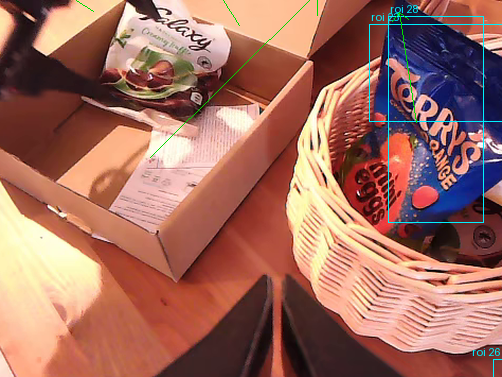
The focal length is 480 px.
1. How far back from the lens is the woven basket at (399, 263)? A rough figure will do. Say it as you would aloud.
Twenty-three centimetres
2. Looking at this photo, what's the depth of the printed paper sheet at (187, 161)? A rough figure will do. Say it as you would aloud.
Forty-three centimetres
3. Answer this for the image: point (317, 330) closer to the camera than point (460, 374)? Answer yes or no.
Yes
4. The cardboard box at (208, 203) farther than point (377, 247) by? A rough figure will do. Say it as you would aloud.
Ten centimetres
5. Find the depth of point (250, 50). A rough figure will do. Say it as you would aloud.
Forty-four centimetres
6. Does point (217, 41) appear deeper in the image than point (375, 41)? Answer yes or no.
No
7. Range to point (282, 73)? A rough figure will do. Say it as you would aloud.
Forty-four centimetres
